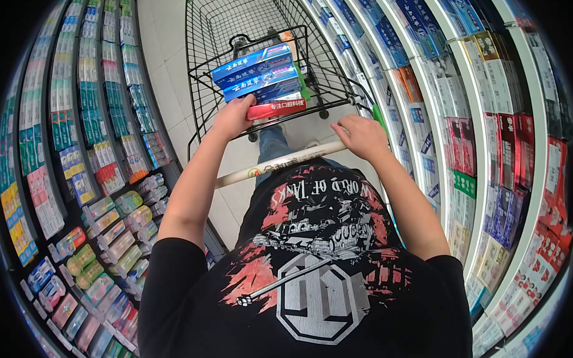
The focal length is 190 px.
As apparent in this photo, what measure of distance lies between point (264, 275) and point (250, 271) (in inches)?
0.65

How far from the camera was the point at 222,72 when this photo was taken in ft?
1.455

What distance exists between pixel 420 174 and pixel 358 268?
80.1cm

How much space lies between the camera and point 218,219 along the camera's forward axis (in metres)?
1.508

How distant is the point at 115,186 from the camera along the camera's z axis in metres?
0.745

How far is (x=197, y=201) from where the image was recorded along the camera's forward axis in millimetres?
342

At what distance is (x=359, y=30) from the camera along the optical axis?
68.9cm

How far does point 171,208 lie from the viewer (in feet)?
1.002

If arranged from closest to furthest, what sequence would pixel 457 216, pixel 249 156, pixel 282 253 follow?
1. pixel 282 253
2. pixel 457 216
3. pixel 249 156

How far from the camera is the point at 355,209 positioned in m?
0.290

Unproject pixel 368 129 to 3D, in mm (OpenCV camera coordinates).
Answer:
(175, -107, 373)

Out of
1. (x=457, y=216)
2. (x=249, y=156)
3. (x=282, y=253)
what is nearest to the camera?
(x=282, y=253)

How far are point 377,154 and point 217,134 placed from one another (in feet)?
1.143

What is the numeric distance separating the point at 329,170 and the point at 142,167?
1246 millimetres

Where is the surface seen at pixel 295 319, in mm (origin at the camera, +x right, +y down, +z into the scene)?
(8, 138, 152)

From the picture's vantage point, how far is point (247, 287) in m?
0.177

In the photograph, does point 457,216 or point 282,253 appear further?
point 457,216

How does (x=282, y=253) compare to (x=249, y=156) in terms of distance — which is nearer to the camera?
(x=282, y=253)

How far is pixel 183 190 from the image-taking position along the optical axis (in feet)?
1.063

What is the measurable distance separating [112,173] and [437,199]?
1.665m

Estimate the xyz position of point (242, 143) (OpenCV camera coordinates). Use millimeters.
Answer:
(-301, -245, 1272)

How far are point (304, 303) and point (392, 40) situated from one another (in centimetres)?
87.1
